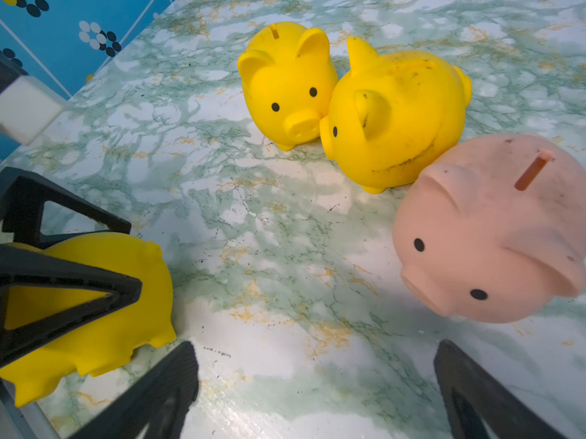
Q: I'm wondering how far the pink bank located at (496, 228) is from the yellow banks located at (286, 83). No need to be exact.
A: ~19 cm
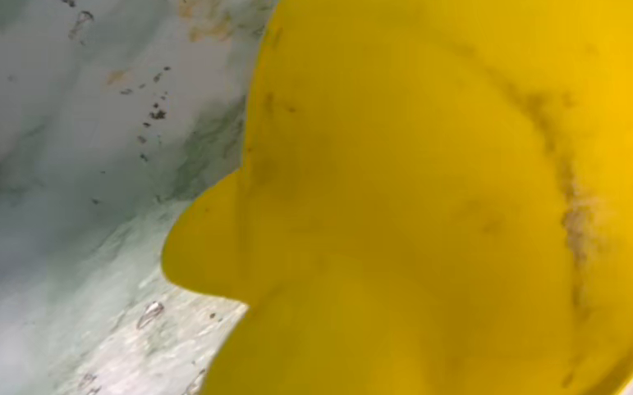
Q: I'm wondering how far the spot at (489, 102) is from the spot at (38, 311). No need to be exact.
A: ~13 cm
